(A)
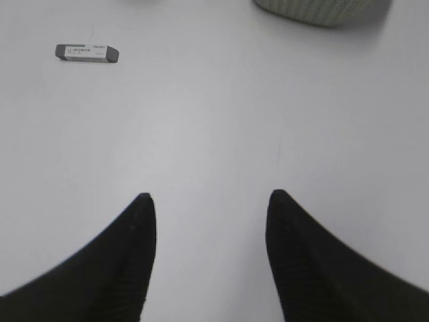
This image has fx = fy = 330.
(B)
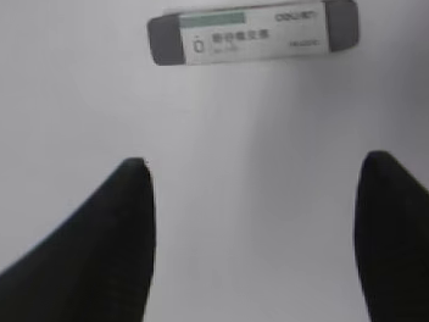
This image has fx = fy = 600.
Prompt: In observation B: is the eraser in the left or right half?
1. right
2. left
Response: 1

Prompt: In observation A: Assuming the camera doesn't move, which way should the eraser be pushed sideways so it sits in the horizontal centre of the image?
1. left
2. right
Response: 2

